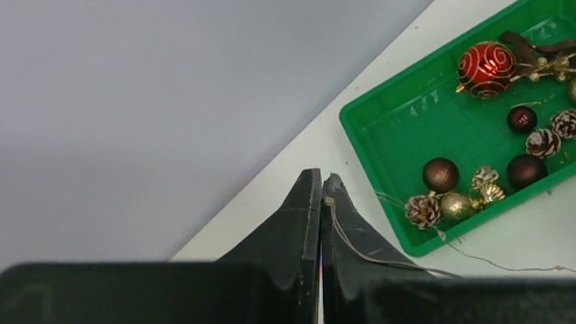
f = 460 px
the red ornament at pixel (488, 63) width estimate (cm): 7
the brown ball at pixel (441, 175)_width (cm): 5
dist the brown ball at pixel (441, 175) to the red ornament at pixel (488, 63) (cm): 16
which nearer the brown ball at pixel (441, 175) or the green tray at pixel (412, 120): brown ball
